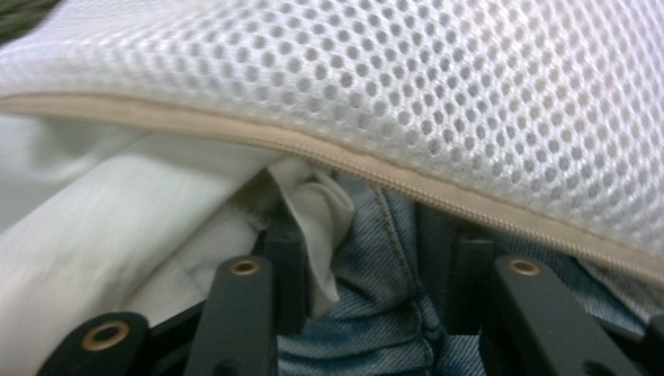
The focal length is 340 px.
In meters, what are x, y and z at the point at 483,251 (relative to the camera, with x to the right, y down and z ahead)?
(0.034, 0.014, 0.076)

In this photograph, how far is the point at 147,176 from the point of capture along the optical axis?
8.7 cm

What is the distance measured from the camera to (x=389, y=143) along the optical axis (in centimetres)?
8.1

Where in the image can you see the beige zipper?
(353, 160)

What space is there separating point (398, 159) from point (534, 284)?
38mm

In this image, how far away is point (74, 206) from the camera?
0.084m

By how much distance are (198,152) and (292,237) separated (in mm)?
35

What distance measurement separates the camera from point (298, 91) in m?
0.077

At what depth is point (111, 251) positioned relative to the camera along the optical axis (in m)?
0.083

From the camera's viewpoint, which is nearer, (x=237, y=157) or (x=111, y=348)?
(x=111, y=348)

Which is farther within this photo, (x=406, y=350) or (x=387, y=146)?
(x=406, y=350)

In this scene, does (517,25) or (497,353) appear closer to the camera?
(497,353)

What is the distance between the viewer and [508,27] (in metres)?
0.091

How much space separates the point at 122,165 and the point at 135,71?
25 mm

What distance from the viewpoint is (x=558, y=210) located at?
0.087 meters

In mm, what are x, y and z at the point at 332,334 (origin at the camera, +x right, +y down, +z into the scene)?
(0, 49, 113)

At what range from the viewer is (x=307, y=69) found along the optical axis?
0.253ft
